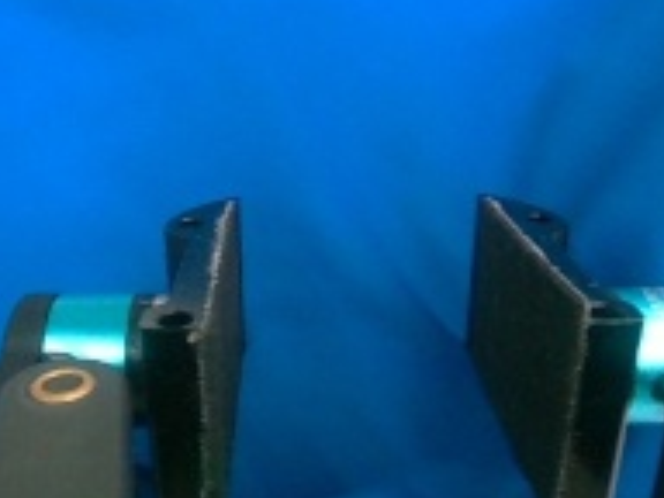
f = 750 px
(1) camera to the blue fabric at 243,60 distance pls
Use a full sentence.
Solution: Measured from the camera, the blue fabric at 243,60 is 16.5 centimetres away.
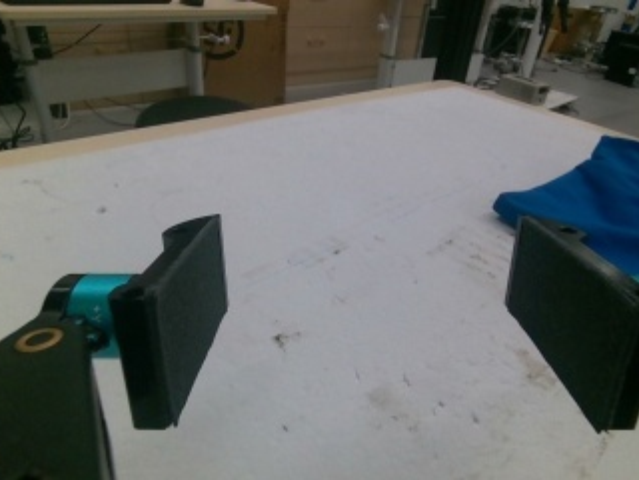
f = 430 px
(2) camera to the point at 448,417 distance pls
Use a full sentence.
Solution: Measured from the camera, the point at 448,417 is 16.8 centimetres away.
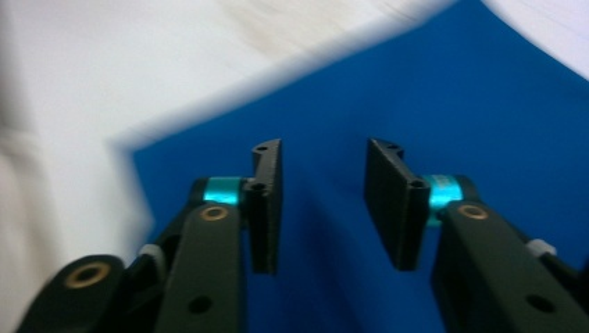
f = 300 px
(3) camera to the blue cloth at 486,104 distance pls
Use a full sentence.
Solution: Measured from the camera, the blue cloth at 486,104 is 16.0 centimetres away.
